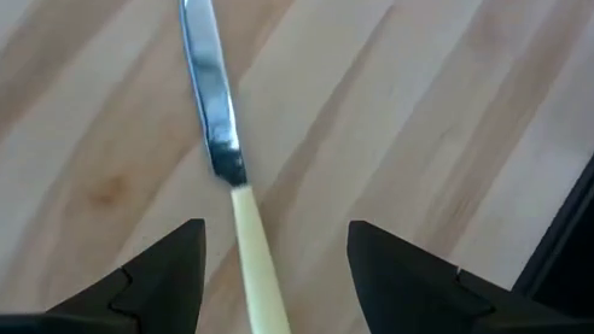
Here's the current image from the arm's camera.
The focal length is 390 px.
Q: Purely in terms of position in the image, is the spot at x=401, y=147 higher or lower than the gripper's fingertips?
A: Higher
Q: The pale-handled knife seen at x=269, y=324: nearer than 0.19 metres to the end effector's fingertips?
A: Yes
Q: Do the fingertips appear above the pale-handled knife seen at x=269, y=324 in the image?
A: Yes
